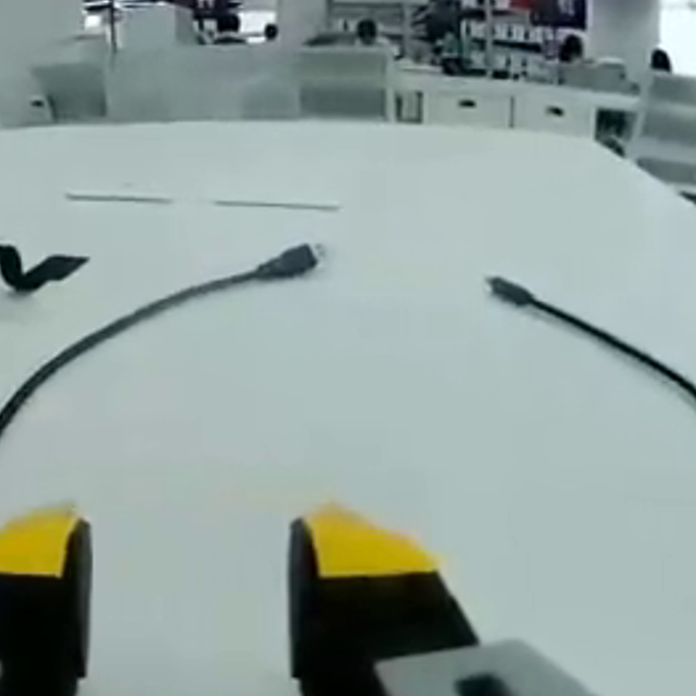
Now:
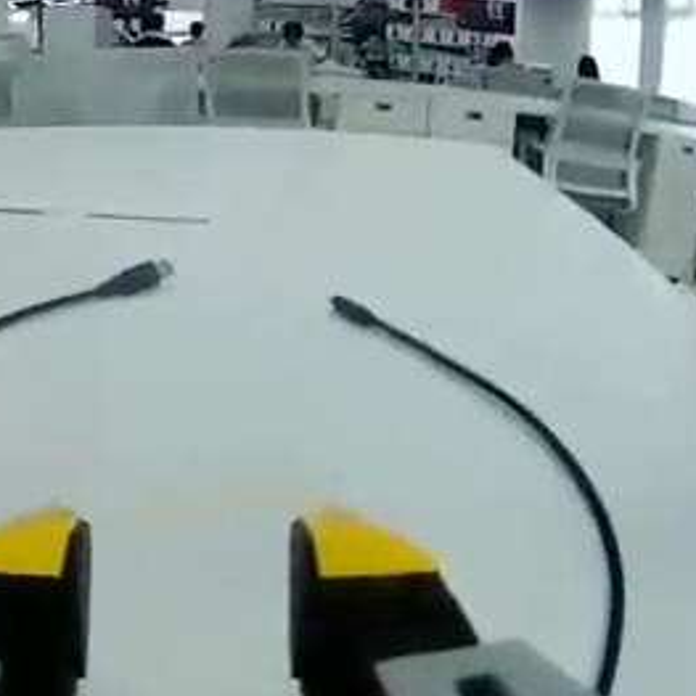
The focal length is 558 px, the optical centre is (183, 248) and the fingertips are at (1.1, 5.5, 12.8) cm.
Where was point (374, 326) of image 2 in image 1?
[531, 306]
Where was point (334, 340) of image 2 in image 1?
[479, 321]
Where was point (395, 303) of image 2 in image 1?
[540, 284]
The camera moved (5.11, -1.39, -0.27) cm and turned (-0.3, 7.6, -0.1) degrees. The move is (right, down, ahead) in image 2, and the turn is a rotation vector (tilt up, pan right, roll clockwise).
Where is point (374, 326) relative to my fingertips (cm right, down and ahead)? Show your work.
In image 1: (531, 306)
Lens distortion: too large to triangulate
Depth ≈ 32.2 cm
Right of the camera ≈ 11.6 cm
Down from the camera ≈ 4.7 cm
From the fingertips = (right, down, depth) - fingertips = (11.6, 4.7, 32.2) - (1.1, 5.5, 12.8) = (10.5, -0.8, 19.4) cm
Between the fingers? no
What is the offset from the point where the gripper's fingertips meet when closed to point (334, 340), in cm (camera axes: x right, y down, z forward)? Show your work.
In image 1: (479, 321)
Lens distortion: too large to triangulate
Depth ≈ 31.2 cm
Right of the camera ≈ 8.8 cm
Down from the camera ≈ 5.3 cm
From the fingertips = (right, down, depth) - fingertips = (8.8, 5.3, 31.2) - (1.1, 5.5, 12.8) = (7.7, -0.2, 18.4) cm
Between the fingers? no
